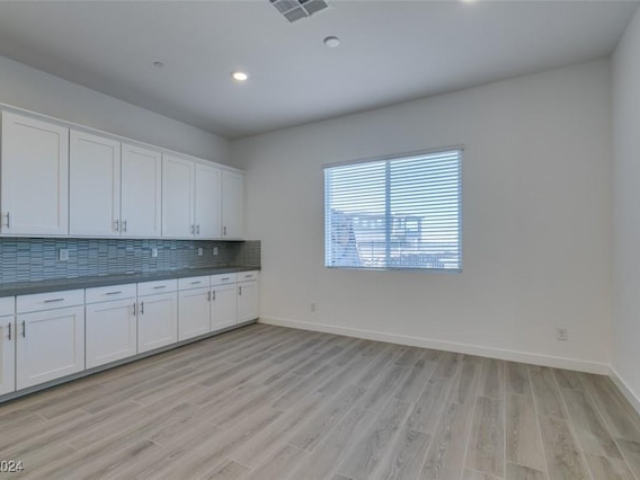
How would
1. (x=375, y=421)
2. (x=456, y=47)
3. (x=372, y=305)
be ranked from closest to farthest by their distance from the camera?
(x=375, y=421) < (x=456, y=47) < (x=372, y=305)

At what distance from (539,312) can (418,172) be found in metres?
1.95

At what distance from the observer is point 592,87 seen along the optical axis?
3.06 metres

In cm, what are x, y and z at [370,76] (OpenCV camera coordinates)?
(51, -168, 332)

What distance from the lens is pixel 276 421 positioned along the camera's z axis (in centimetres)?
225

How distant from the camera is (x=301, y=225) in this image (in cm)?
476

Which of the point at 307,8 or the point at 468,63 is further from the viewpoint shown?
the point at 468,63

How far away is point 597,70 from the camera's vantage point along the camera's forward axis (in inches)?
119

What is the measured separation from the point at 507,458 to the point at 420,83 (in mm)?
3349

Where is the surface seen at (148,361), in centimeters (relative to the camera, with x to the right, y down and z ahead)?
(-183, 129, 345)

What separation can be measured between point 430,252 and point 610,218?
64.5 inches

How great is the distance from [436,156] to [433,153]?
5 cm

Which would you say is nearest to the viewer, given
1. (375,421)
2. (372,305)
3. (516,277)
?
(375,421)

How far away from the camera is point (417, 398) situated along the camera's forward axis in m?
2.60

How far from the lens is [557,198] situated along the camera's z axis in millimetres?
3187

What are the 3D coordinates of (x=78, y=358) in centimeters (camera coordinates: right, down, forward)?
(-216, 106, 290)

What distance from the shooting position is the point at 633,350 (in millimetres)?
2466

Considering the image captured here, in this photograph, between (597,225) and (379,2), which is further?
(597,225)

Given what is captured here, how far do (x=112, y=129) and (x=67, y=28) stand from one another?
4.40ft

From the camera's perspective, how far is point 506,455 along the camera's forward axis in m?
1.89

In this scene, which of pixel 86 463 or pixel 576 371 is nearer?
pixel 86 463

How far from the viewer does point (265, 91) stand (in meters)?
3.67

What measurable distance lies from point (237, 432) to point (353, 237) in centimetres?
278
